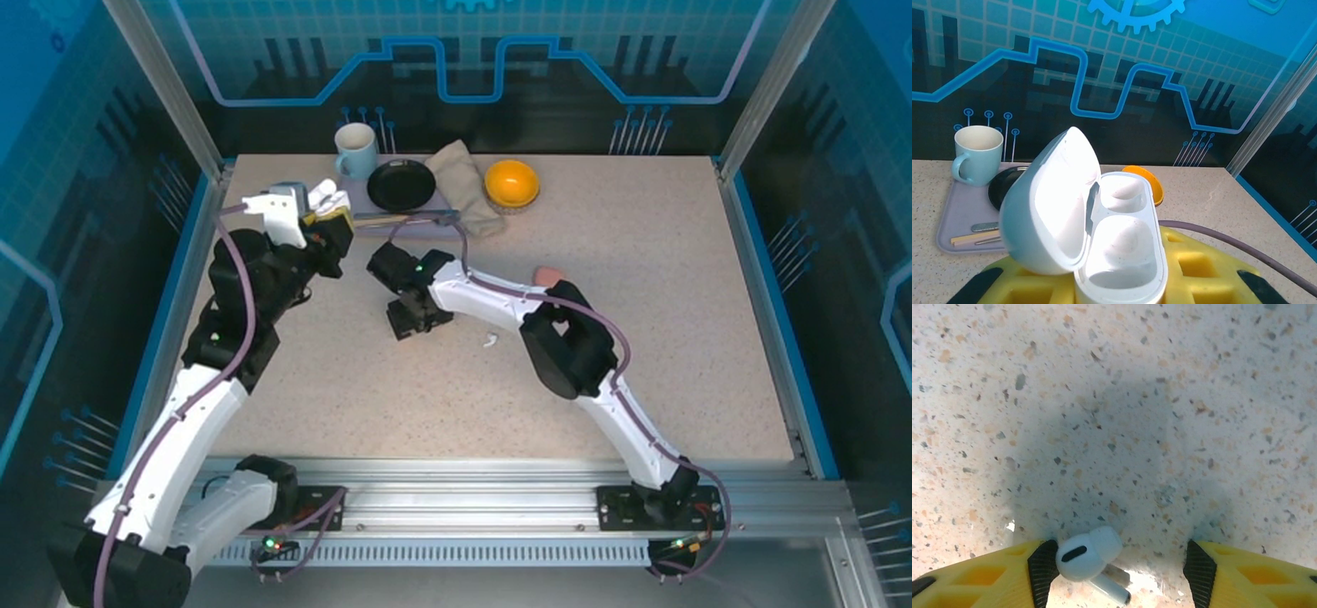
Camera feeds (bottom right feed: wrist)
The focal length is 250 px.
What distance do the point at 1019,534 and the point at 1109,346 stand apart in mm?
75

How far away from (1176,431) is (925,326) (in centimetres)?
9.1

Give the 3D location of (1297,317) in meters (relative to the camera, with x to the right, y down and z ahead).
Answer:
(0.058, -0.045, 0.078)

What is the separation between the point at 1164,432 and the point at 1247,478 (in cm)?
3.4

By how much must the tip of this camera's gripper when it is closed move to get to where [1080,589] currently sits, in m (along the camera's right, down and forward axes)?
(-0.015, 0.017, 0.003)

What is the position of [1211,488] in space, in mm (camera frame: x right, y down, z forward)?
(34, 11, 88)

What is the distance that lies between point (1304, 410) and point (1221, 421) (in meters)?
0.03

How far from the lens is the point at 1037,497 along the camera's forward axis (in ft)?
0.30

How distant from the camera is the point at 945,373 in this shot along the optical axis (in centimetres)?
8.4

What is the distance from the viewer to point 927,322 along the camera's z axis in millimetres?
81

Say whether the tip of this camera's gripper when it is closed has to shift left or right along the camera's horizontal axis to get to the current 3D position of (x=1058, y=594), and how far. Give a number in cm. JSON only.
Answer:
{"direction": "left", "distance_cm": 2.4}

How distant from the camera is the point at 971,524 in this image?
0.305 feet

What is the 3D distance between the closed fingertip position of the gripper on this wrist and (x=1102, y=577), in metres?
0.01

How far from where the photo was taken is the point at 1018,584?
0.210 feet

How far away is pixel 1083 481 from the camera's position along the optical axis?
8.9 cm

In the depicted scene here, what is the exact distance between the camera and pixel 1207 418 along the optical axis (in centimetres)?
8.4

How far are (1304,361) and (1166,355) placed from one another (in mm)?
45

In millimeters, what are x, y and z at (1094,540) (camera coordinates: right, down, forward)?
(-7, 28, 86)

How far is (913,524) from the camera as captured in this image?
3.69 inches

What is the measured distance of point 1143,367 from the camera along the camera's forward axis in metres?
0.08

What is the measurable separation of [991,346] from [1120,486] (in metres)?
0.06
